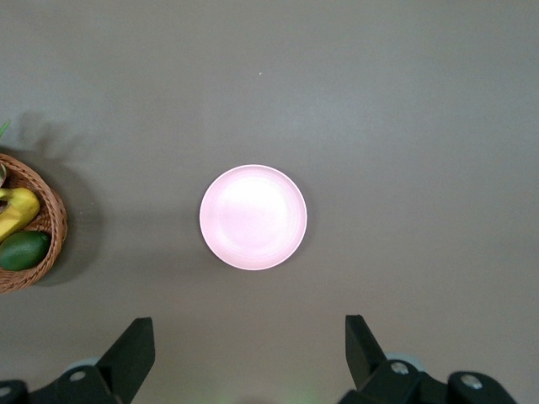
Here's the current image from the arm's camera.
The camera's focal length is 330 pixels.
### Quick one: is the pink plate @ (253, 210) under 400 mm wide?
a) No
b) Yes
b

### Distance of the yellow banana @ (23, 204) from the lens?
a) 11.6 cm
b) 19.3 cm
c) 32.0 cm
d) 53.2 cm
d

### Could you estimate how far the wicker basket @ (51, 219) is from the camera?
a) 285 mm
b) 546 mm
b

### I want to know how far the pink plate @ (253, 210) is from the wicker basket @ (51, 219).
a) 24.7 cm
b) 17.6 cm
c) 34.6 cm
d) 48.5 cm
c

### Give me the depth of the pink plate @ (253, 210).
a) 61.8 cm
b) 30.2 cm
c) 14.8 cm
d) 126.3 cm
a

